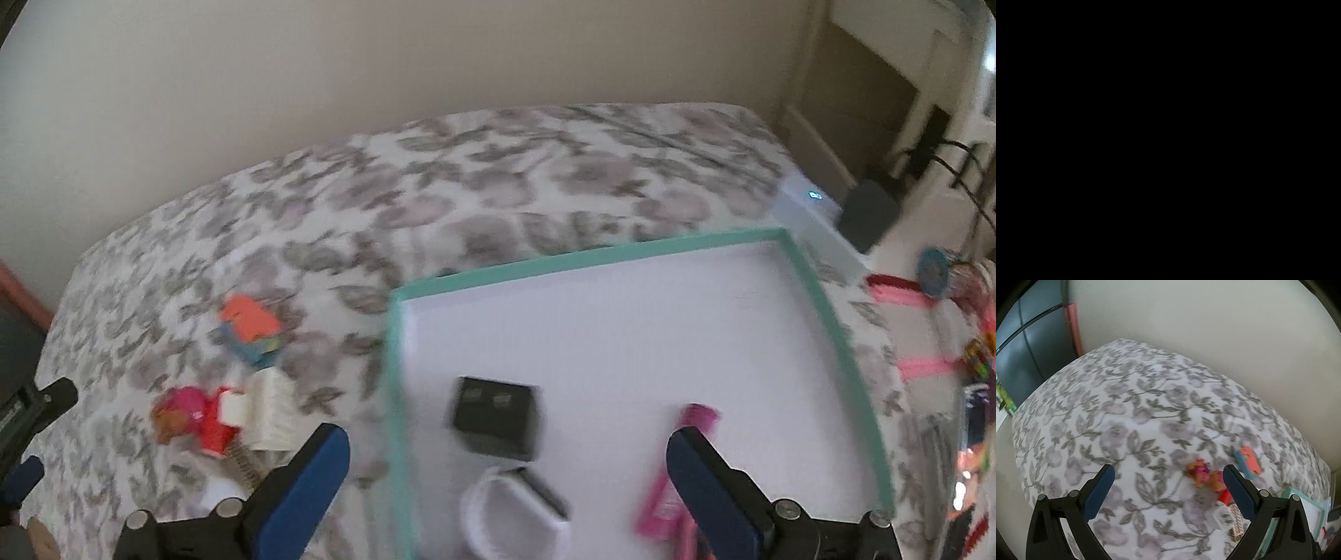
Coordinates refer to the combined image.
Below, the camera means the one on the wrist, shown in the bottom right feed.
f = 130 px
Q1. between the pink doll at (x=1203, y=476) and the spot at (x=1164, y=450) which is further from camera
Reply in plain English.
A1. The spot at (x=1164, y=450) is further away.

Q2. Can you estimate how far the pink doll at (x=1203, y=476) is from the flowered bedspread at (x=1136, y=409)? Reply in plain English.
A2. approx 20.3 centimeters

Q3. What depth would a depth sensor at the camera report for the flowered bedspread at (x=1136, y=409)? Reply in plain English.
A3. Estimated at 29.8 centimeters.

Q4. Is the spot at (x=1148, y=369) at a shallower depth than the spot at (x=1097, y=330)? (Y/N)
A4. Y

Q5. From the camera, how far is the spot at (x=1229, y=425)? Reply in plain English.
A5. Somewhere near 28.7 centimeters.

